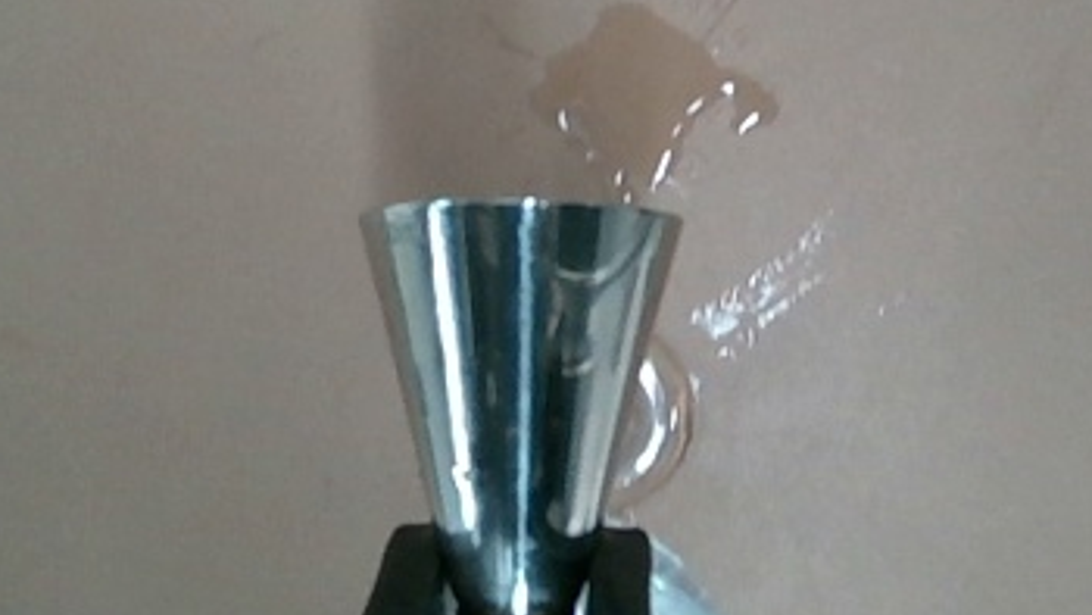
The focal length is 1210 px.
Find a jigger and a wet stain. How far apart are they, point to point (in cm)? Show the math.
Jigger: at (519, 382), depth ≈ 14.5 cm
Wet stain: at (647, 92), depth ≈ 35.2 cm
Gap in the image plane ≈ 5.7 cm
Depth gap = 35.2 − 14.5 = 20.7 cm
Distance = √(gap in the image plane² + depth gap²) = √(5.7² + 20.7²) = 21.5 cm
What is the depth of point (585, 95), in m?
0.35
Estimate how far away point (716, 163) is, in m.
0.36
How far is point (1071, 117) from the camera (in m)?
0.35
